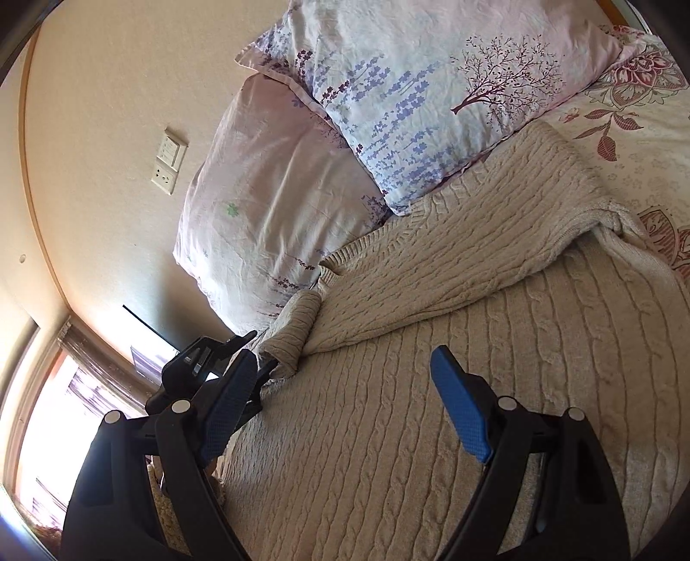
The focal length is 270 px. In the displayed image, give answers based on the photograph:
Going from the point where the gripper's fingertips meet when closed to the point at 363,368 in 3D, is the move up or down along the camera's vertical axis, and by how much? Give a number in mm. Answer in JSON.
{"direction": "down", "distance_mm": 35}

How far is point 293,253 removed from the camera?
42.0cm

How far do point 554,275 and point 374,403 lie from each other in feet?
0.459

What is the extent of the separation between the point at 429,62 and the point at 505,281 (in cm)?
23.7

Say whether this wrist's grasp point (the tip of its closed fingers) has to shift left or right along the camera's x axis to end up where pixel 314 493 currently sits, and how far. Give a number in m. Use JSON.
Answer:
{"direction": "left", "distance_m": 0.023}

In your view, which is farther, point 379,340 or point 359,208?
point 359,208

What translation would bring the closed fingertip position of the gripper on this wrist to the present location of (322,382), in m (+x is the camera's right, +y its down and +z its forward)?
(-0.022, 0.062, 0.116)

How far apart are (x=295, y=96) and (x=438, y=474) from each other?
1.469ft

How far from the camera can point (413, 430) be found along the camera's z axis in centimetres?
12.7

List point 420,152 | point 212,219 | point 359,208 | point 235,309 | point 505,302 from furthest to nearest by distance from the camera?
point 235,309
point 212,219
point 359,208
point 420,152
point 505,302

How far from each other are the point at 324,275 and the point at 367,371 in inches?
9.63

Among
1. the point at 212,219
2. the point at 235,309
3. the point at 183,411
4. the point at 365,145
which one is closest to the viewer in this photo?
the point at 183,411

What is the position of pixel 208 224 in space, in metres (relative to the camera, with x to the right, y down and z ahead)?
(-0.247, -0.101, 0.432)

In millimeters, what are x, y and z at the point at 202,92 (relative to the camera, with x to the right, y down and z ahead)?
(-297, -392, 392)

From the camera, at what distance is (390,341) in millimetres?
202

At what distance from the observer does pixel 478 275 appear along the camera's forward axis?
6.08 inches

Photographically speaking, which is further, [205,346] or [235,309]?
[235,309]

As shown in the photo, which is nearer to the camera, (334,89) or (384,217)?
(334,89)

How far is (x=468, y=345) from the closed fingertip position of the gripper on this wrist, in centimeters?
7.0

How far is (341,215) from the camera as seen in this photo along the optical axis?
14.67 inches

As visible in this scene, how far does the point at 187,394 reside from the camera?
0.847ft

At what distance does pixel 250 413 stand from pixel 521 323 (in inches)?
13.41

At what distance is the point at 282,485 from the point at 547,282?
0.251m

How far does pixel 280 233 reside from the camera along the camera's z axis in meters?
0.403

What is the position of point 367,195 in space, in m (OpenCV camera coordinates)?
(0.032, -0.119, 0.361)

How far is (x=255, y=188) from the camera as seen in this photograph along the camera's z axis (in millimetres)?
377

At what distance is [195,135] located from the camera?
18.31 inches
